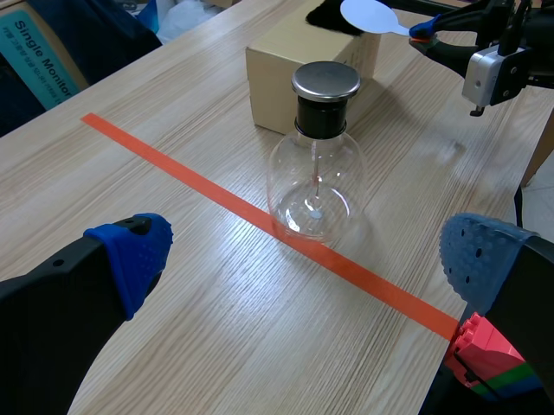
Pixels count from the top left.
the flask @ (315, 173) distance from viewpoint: 0.291 m
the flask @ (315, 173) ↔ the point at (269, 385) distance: 0.174 m
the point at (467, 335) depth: 0.257 m
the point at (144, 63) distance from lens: 0.562 m
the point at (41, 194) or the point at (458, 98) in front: the point at (41, 194)
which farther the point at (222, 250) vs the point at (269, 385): the point at (222, 250)
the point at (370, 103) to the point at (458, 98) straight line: 0.120 m
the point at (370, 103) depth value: 0.463 m
